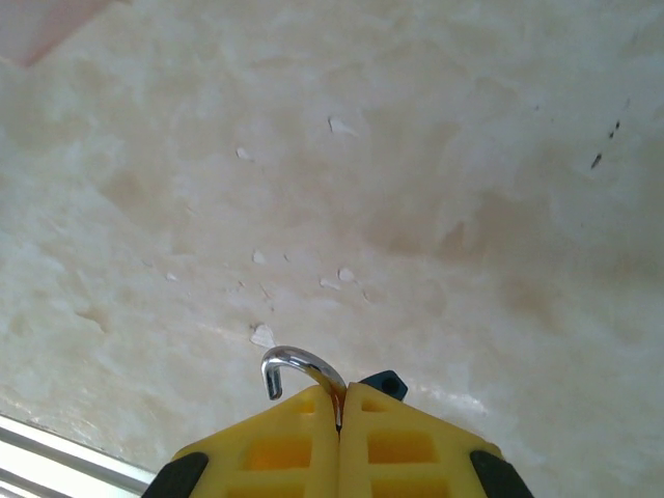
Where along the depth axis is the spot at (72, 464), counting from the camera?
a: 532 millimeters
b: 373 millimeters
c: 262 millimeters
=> c: 262 millimeters
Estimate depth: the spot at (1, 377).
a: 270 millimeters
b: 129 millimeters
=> a: 270 millimeters
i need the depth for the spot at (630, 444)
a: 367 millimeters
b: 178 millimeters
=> b: 178 millimeters
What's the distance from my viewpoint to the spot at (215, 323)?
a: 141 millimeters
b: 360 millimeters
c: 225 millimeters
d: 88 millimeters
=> c: 225 millimeters
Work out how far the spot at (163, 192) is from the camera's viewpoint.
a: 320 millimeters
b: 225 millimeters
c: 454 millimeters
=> b: 225 millimeters
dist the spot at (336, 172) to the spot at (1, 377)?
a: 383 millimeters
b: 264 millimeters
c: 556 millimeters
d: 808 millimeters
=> b: 264 millimeters
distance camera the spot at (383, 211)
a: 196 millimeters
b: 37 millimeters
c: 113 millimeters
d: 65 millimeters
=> a: 196 millimeters
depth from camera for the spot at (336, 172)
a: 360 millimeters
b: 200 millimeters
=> b: 200 millimeters
